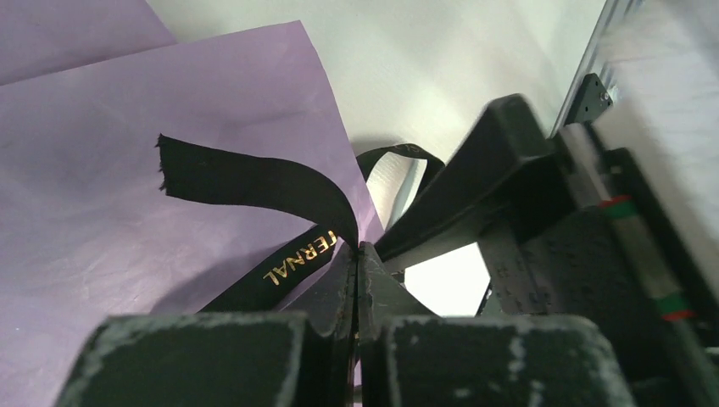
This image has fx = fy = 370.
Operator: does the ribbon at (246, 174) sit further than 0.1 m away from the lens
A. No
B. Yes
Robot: B.
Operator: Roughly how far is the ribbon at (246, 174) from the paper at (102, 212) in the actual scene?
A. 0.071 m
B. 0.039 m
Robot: A.
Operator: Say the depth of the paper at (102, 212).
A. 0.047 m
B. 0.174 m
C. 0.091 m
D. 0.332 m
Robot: B.
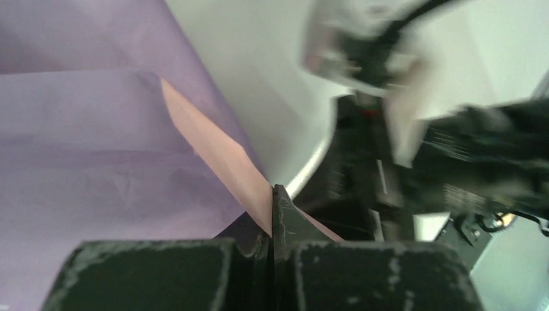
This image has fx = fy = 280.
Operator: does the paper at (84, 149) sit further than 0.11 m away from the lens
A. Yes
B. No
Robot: A.
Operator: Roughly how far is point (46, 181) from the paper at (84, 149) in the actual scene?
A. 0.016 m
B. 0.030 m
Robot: B.
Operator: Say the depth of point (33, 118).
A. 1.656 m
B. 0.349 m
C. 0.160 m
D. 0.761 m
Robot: C.
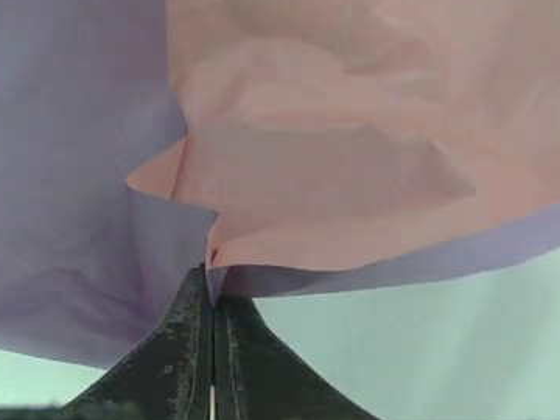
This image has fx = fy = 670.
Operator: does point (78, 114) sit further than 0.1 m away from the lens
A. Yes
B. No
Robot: A.
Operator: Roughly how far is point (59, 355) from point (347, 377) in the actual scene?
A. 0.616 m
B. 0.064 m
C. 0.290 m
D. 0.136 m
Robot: D.
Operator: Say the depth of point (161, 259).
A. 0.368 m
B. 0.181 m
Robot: B.
